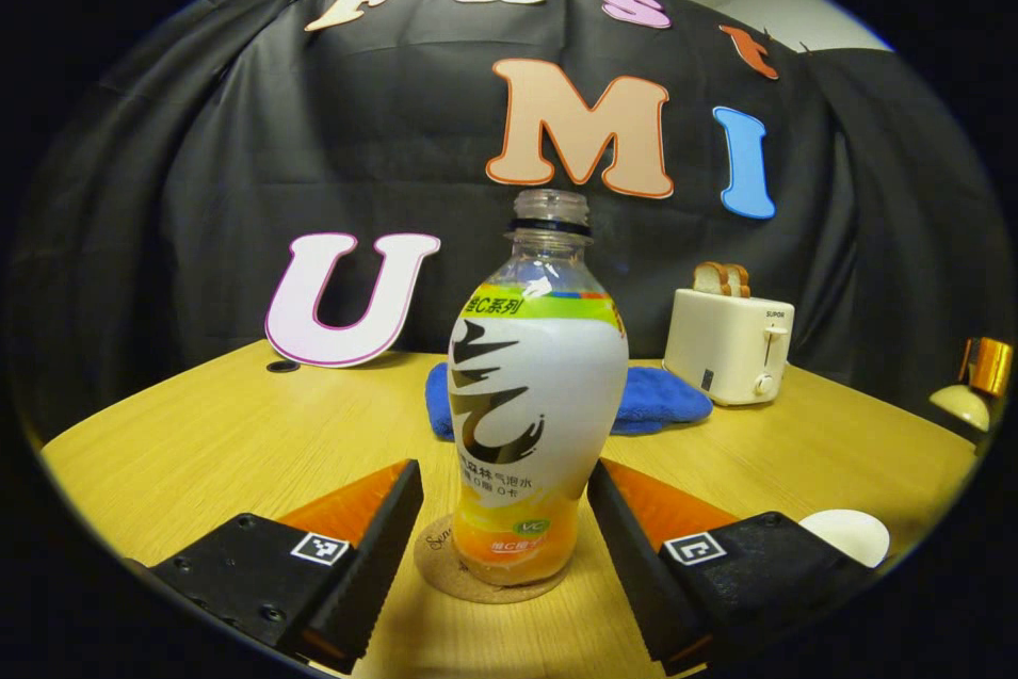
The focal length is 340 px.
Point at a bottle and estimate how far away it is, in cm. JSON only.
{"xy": [538, 397], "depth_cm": 9.0}
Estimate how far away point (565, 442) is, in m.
0.10
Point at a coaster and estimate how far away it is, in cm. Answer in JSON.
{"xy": [454, 572], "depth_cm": 13.4}
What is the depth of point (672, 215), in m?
0.59
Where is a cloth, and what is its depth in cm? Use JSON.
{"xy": [652, 402], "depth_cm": 33.7}
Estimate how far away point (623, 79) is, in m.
0.52
